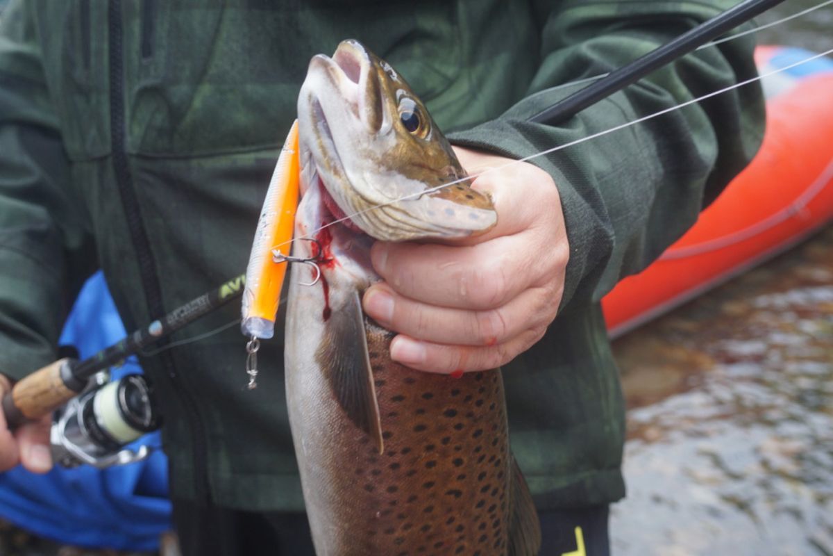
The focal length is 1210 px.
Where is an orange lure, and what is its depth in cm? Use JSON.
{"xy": [270, 242], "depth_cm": 58.0}
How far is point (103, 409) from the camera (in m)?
0.85
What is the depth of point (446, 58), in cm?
73.3
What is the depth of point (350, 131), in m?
0.55
